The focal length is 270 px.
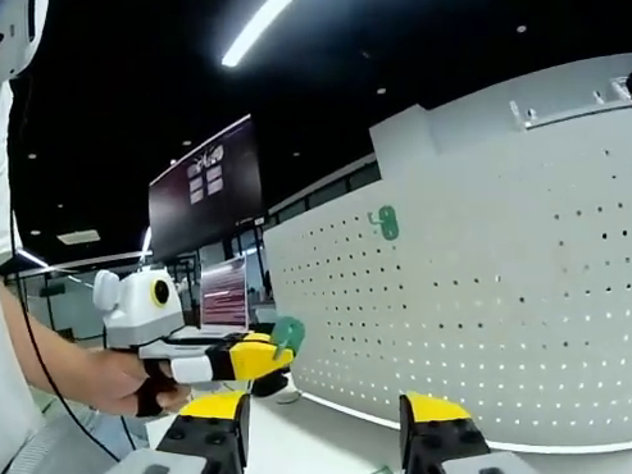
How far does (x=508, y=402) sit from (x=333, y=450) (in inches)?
10.16

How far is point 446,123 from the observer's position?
2.551m

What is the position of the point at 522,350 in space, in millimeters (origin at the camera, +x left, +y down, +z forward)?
(-222, 114, 209)

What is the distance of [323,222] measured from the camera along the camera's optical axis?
17.19 inches

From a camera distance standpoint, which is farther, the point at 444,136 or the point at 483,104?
the point at 444,136

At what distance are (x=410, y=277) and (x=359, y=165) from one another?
12.010 ft

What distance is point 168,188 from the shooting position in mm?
926

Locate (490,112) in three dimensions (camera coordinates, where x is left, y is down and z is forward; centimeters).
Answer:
(-174.3, -133.7, 213.4)

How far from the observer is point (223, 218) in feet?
2.555

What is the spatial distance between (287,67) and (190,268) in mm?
3422

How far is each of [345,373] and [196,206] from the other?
701 mm

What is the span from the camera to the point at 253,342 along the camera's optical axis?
199 mm

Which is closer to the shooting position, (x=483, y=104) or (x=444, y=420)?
(x=444, y=420)

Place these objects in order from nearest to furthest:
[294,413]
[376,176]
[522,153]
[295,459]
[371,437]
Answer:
[522,153] < [295,459] < [371,437] < [294,413] < [376,176]

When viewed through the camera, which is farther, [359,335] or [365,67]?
[365,67]

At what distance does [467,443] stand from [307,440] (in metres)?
0.403

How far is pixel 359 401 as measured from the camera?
1.297ft

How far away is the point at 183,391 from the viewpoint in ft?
0.649

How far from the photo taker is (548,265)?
19.3cm

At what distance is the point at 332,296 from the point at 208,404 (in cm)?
35.5

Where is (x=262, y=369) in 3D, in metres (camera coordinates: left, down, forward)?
(0.041, 0.098, 0.183)

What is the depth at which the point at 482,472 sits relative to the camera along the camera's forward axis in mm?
37

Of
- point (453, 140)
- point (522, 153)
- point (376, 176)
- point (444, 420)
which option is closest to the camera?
point (444, 420)
